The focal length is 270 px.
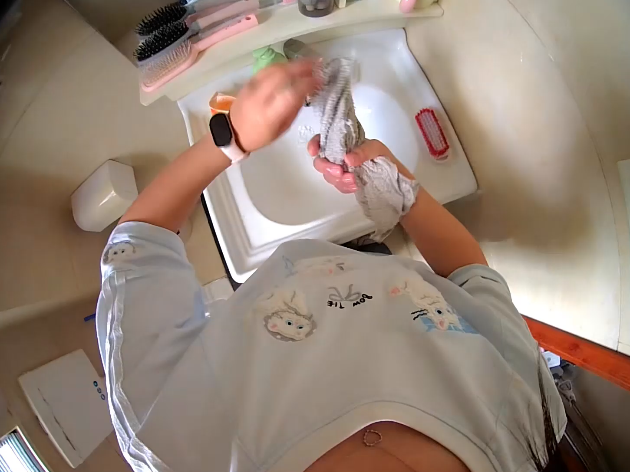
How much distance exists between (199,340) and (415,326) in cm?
18.5

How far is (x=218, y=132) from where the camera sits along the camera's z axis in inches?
10.32

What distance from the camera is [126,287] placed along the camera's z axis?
21.3 cm

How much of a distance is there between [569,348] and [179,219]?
735mm

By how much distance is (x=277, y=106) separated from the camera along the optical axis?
0.223 m

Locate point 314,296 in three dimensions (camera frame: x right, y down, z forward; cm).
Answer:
(0.0, 6.0, 25.8)

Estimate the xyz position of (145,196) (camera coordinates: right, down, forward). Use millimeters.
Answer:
(-194, -47, 255)

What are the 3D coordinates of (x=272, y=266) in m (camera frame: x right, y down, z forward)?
(-0.060, 0.042, 0.365)

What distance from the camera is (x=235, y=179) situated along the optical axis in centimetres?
61.2

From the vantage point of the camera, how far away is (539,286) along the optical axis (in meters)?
0.416

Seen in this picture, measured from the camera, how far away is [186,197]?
272 mm

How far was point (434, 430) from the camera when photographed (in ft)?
0.430

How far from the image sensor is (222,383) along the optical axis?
165mm

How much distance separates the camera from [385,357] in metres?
0.184

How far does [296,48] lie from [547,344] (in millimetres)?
856

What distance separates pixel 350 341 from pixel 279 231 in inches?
16.58
